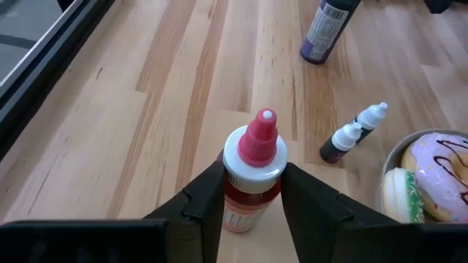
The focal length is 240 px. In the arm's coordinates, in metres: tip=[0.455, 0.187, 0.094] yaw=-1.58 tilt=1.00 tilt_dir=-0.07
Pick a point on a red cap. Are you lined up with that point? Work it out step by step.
Red cap: pixel (257, 142)
Going straight down, the gripper lands at: (257, 174)
Offset right in the picture ≈ -0.004 m
Offset up in the picture ≈ 0.000 m
Picture right, in the arm's axes = (cos(yaw), sin(yaw)) = (cos(-1.58), sin(-1.58)) = (-0.009, -1.000)
Picture up, in the arm's axes = (-sin(yaw), cos(yaw)) = (1.000, -0.009)
Move = offset right * picture right + offset up * picture up = -0.004 * (-0.009, -1.000) + 0.000 * (1.000, -0.009) = (0.000, 0.004) m
Target = tip + move = (0.455, 0.187) + (0.000, 0.004) = (0.455, 0.191) m
Distance to move = sqrt(0.000^2 + 0.004^2) = 0.004 m
Lined up (within 0.02 m)? 0.004 < 0.02, so yes
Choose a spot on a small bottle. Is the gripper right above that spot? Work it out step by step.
Small bottle: pixel (340, 143)
Going straight down, the gripper lands at: (257, 174)
Offset right in the picture ≈ 0.077 m
Offset up in the picture ≈ 0.057 m
Picture right, in the arm's axes = (cos(yaw), sin(yaw)) = (cos(-1.58), sin(-1.58)) = (-0.009, -1.000)
Picture up, in the arm's axes = (-sin(yaw), cos(yaw)) = (1.000, -0.009)
Move = offset right * picture right + offset up * picture up = 0.077 * (-0.009, -1.000) + 0.057 * (1.000, -0.009) = (0.056, -0.078) m
Target = tip + move = (0.455, 0.187) + (0.056, -0.078) = (0.511, 0.109) m
Distance to move = sqrt(0.056^2 + (-0.078)^2) = 0.096 m
Lined up (within 0.02 m)? 0.096 >= 0.02, so no
